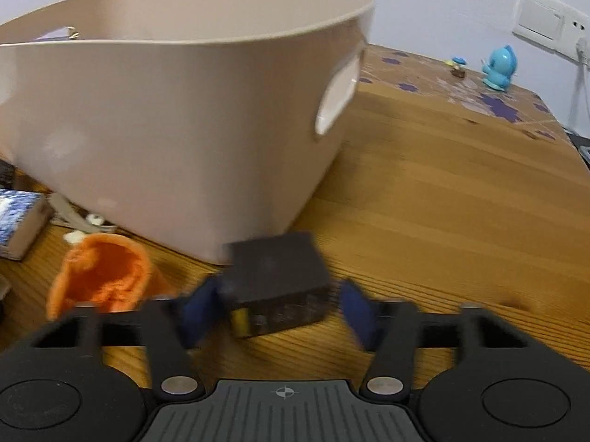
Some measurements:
Tell me if the black cube-shaped adapter would slide into a 0.02 meters opening without touching the sides. Write 1 for yes and 0 for no. -> 0
What depth would a depth sensor at the camera report for the orange cloth (m)? -> 0.140 meters.
Tell me the distance from the viewpoint to the small blue figurine. I need it in m. -> 0.414 meters.
Can you tell how far the wall socket @ (544,20) is from the camera (m)? -> 0.390 meters.
